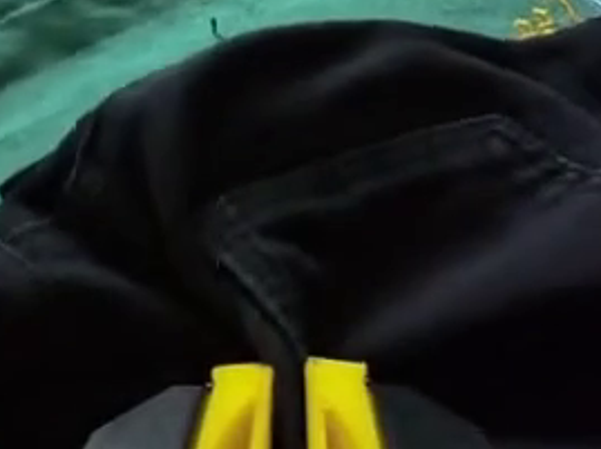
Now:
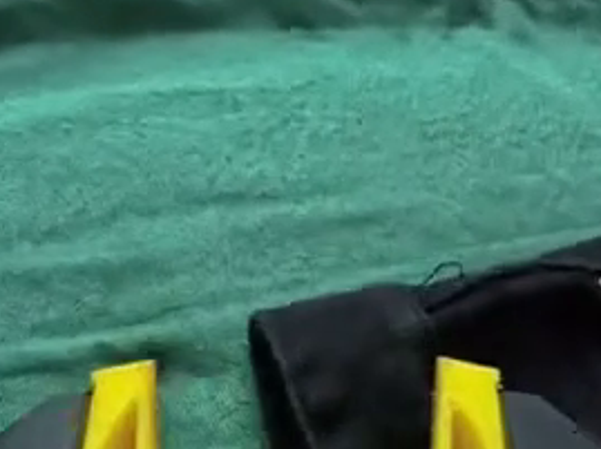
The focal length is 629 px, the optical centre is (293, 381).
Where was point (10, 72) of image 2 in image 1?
out of view
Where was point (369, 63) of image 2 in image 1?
[130, 60]
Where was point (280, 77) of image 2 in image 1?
[57, 103]
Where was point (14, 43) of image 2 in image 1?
out of view
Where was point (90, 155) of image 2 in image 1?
out of view
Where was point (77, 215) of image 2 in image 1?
out of view
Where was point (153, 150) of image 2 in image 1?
out of view
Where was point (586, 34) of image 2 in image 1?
out of view
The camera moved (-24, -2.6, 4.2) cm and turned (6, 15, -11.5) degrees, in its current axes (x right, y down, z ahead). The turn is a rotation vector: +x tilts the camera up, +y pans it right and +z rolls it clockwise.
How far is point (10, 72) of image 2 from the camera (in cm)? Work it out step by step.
In image 1: out of view, so can't triangulate
Depth by eye: about 32.8 cm
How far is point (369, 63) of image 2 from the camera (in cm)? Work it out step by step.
In image 1: (130, 60)
Lens distortion: too large to triangulate
Depth by eye: about 37.9 cm
